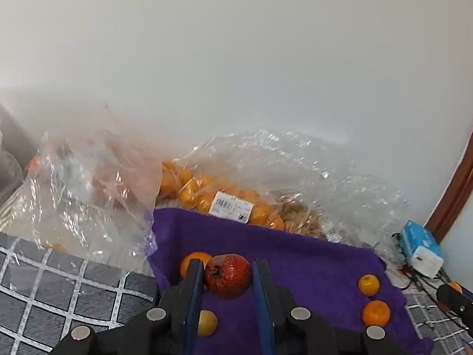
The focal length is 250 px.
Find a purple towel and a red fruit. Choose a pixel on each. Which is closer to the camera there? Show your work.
Purple towel: pixel (312, 258), depth: about 34.5 cm
Red fruit: pixel (228, 275), depth: about 10.9 cm
Compare the depths: 10.9 < 34.5
Answer: red fruit
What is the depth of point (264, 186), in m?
0.407
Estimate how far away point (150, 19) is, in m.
0.313
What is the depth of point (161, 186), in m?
0.368
